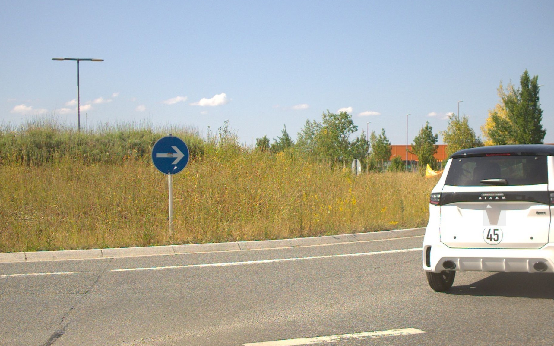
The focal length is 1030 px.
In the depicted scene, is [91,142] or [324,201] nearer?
[324,201]

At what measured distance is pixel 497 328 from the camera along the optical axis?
847cm

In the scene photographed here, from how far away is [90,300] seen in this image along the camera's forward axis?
33.3ft

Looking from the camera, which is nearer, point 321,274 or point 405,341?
point 405,341

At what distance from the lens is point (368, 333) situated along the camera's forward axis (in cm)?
828

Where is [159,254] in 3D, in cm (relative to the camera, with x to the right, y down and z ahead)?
(-160, 110, 1402)

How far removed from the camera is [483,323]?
28.4ft

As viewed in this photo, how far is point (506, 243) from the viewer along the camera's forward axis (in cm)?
951

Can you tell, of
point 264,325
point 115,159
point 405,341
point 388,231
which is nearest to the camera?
point 405,341

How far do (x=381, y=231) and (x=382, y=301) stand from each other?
687 centimetres

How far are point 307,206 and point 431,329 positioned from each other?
7.94 metres

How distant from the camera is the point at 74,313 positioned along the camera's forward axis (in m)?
9.44

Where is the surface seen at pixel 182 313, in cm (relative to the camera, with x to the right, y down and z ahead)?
(-87, 127, 943)

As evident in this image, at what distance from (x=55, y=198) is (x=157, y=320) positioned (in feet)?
29.5

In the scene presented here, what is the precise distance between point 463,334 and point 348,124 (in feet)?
231

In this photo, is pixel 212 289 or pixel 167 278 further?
pixel 167 278

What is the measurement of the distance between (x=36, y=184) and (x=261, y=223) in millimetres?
4823

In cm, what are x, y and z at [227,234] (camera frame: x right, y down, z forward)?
(-74, 91, 1546)

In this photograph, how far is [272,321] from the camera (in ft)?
29.1

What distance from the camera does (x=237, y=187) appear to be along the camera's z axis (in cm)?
1925

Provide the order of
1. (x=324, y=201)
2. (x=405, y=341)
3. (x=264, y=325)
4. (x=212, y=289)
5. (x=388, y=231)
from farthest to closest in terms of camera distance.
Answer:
(x=324, y=201) > (x=388, y=231) > (x=212, y=289) > (x=264, y=325) > (x=405, y=341)

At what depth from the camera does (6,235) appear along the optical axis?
15298mm

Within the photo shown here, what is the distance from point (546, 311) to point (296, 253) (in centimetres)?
542
